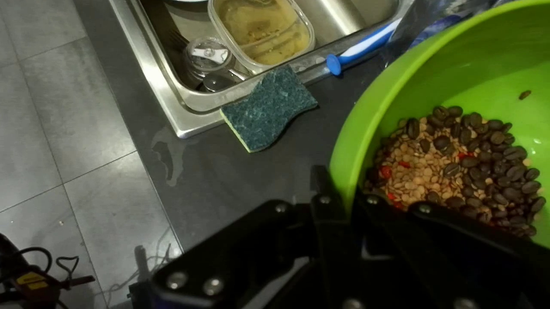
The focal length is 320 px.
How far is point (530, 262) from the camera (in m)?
0.092
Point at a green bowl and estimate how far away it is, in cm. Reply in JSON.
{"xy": [482, 62], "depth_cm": 20.3}
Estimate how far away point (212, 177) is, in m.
0.376
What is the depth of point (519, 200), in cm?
22.7
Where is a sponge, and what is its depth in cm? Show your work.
Pixel: (258, 116)
Edge pixels: (235, 133), (301, 84)
Size in the image = √((301 - 235)² + (133 - 84)²) = 82 px
Physical size ≈ 10.6 cm
Distance from the camera = focal length × physical size / size in the image = 320 × 10.6 / 82 = 41.4 cm
